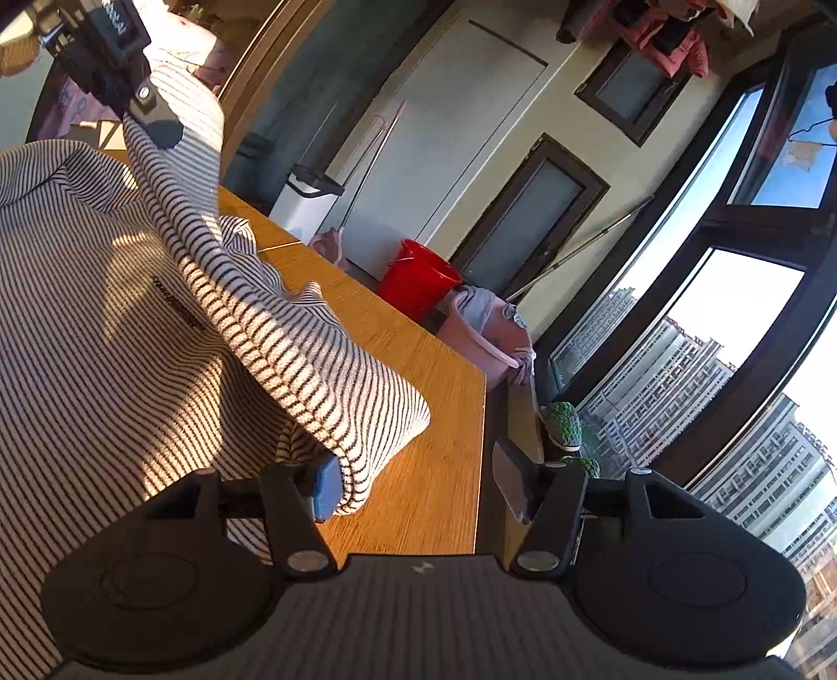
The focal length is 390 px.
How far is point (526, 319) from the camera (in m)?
2.010
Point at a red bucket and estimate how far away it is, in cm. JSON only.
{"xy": [417, 279], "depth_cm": 171.7}
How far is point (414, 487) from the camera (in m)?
0.232
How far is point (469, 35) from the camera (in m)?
1.527
